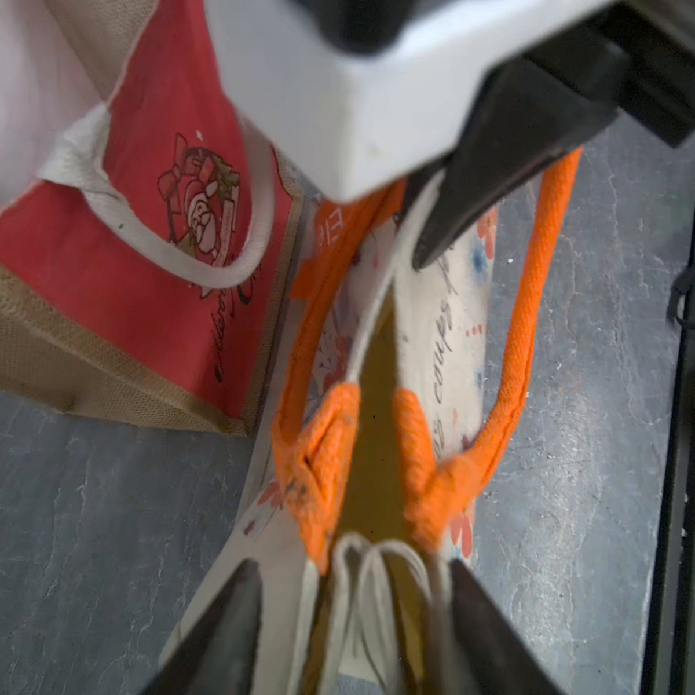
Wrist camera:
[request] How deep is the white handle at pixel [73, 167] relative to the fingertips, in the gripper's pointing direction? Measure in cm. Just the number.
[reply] 8.8
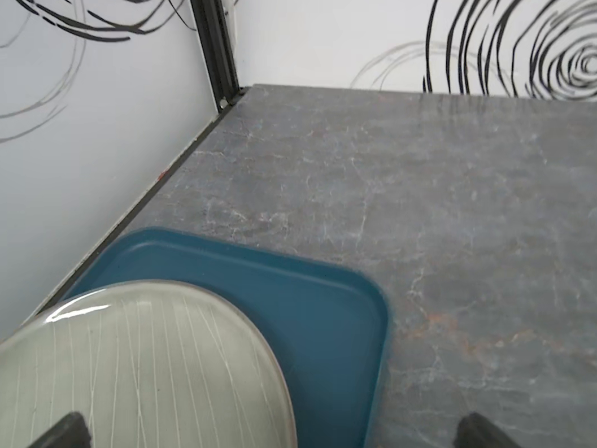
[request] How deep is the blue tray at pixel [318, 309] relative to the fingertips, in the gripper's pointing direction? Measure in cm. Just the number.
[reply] 13.0
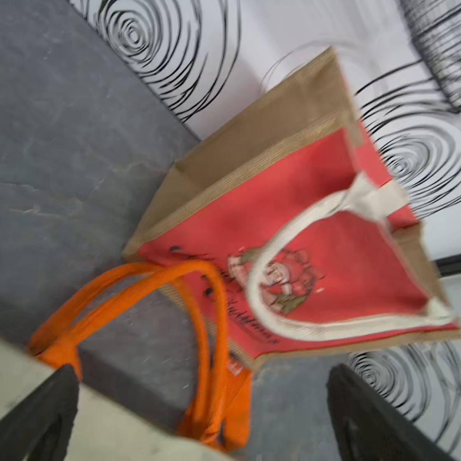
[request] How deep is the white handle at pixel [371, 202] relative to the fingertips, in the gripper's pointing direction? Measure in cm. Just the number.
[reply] 10.8
